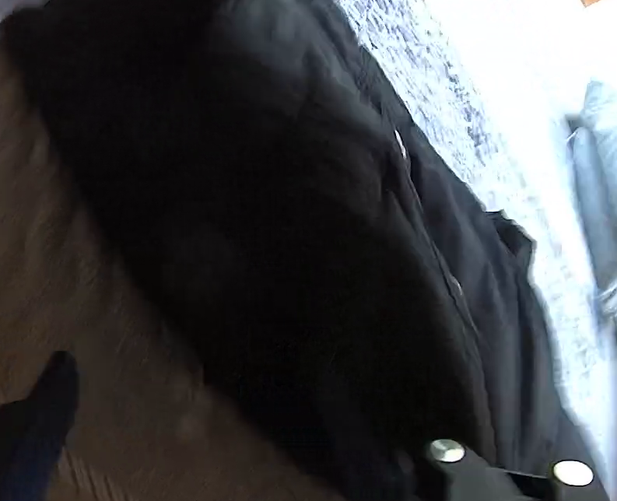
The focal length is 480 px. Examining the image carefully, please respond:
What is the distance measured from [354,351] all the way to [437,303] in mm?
28

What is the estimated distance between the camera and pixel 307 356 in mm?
145

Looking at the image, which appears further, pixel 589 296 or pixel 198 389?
pixel 589 296

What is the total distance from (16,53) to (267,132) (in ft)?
0.305

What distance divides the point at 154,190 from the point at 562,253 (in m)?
1.034

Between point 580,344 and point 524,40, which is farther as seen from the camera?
point 524,40

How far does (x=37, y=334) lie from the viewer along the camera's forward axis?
0.387 feet

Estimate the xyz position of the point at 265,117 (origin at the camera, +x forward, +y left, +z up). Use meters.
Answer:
(0.133, 0.012, 0.038)

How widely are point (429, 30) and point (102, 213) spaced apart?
0.617 metres

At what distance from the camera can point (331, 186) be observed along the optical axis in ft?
0.435

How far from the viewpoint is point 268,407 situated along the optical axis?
16.2 centimetres

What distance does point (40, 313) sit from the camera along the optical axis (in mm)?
120

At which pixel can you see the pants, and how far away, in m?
(278, 187), 0.135 m

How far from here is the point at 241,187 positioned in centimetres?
13.7

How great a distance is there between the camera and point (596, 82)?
144.8cm

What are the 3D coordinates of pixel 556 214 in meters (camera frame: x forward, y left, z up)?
(1.046, -0.610, 0.079)

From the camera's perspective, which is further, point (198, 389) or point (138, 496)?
point (198, 389)

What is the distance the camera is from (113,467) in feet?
0.419
